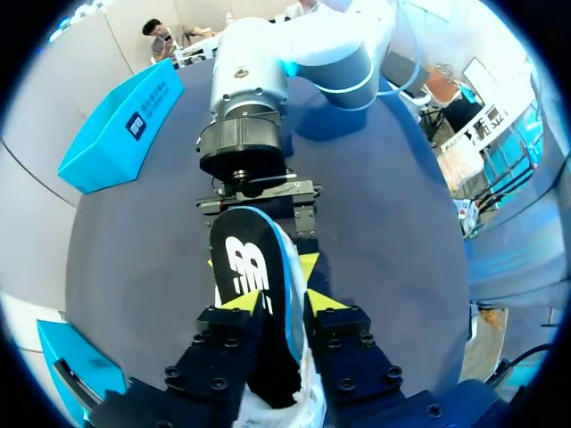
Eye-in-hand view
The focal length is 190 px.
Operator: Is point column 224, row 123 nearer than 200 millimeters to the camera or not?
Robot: yes
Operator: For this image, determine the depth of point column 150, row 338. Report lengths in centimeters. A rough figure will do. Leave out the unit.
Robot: 20
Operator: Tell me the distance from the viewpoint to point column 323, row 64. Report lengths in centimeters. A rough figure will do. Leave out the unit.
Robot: 16
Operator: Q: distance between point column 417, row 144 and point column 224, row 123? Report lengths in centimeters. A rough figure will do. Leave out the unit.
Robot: 38
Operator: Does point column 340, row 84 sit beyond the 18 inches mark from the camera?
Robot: no
